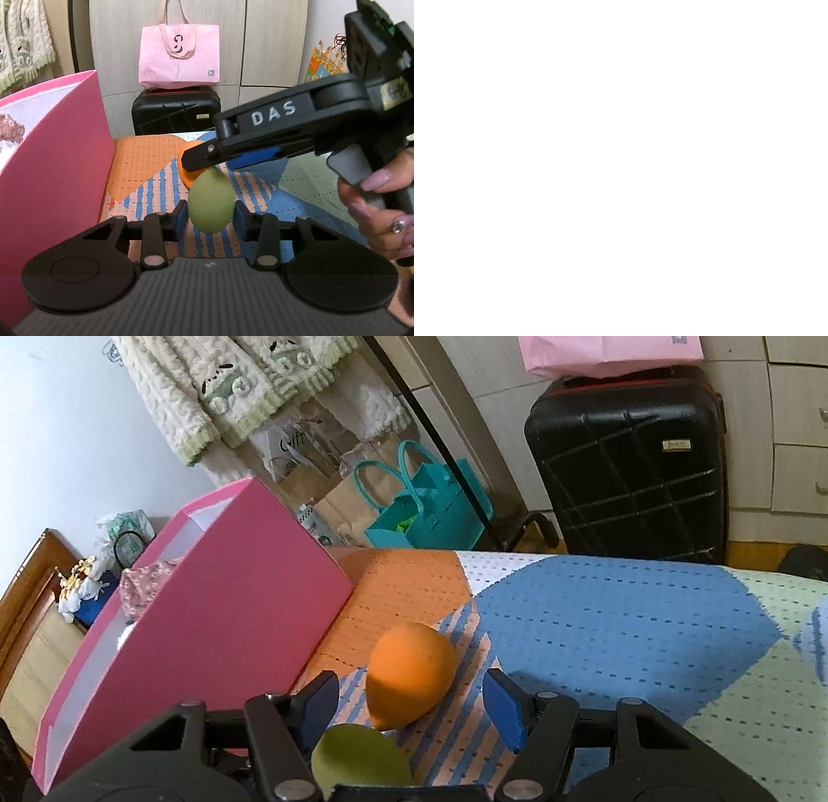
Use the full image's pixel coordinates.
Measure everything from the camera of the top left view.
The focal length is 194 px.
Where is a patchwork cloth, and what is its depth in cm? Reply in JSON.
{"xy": [145, 165], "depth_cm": 21.7}
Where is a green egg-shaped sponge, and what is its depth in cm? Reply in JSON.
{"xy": [210, 207], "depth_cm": 13.9}
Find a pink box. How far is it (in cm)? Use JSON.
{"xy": [64, 155], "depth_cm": 10.7}
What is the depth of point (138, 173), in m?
0.208
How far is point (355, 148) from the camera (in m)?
0.088
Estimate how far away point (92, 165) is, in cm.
15.6
